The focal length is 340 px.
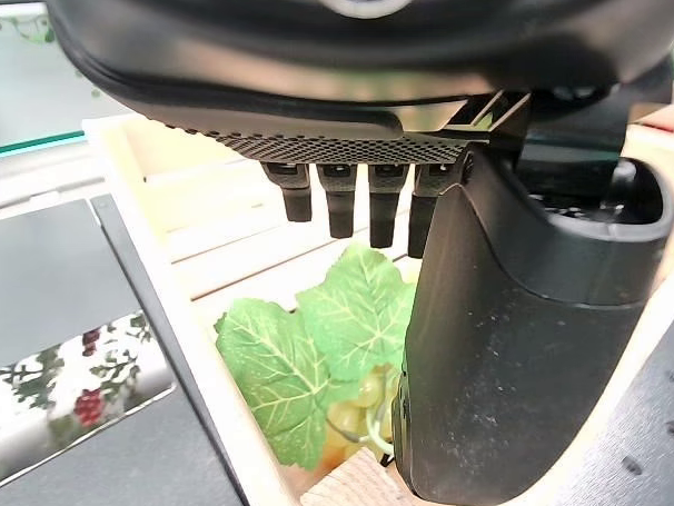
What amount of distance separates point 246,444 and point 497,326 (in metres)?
0.107

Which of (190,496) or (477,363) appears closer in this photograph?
(477,363)

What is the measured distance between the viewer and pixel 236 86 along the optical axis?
0.057 meters

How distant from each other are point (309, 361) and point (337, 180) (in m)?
0.090

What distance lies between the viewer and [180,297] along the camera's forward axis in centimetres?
14.6

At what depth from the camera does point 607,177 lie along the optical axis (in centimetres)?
5.8

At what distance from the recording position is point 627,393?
0.230 m

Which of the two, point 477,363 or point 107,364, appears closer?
point 477,363

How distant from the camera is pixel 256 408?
153 mm

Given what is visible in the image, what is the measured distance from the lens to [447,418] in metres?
0.078

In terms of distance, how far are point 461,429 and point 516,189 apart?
55 mm

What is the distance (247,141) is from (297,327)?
113mm

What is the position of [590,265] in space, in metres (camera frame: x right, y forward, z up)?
(0.040, 0.051, -0.002)

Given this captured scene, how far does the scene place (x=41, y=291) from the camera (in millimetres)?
355

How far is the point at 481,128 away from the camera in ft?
0.216

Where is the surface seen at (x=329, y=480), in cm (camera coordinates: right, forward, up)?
(-0.3, 14.7, -10.1)

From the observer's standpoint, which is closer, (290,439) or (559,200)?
(559,200)
